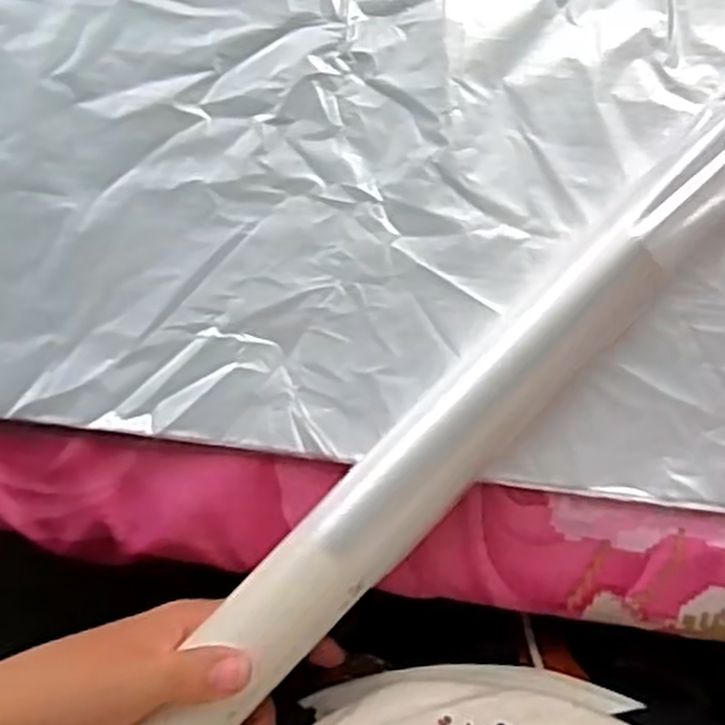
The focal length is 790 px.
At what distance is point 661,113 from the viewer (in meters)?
0.34

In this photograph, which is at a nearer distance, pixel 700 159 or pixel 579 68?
pixel 700 159

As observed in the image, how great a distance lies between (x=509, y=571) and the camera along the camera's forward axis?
0.37 m

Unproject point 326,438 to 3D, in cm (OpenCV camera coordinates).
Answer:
(-1.2, 3.1, 37.7)

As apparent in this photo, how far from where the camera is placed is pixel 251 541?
0.39 meters

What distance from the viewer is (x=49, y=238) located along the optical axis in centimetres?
40.2

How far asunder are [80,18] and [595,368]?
11.72 inches

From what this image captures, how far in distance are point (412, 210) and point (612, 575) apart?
19.1 cm

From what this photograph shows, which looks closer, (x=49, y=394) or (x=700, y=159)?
(x=700, y=159)

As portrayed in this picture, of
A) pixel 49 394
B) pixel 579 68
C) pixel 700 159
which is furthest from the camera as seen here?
pixel 49 394

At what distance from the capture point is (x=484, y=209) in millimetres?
362

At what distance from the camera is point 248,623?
0.35 meters

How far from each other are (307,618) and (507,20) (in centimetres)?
27.7

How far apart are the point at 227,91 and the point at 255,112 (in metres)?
0.02

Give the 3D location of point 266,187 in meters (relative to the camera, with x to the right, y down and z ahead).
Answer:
(-0.042, -0.085, 0.385)

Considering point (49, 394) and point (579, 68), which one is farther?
point (49, 394)

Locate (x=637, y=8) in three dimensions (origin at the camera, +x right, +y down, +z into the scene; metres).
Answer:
(0.133, -0.172, 0.346)

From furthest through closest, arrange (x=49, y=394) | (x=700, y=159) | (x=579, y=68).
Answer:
(x=49, y=394) > (x=579, y=68) > (x=700, y=159)

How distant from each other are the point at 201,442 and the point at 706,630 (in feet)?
0.80

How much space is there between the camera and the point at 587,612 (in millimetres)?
367

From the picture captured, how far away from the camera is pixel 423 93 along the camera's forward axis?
1.199 feet

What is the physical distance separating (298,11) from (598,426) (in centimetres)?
24.5

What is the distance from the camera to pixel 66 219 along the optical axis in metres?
0.40
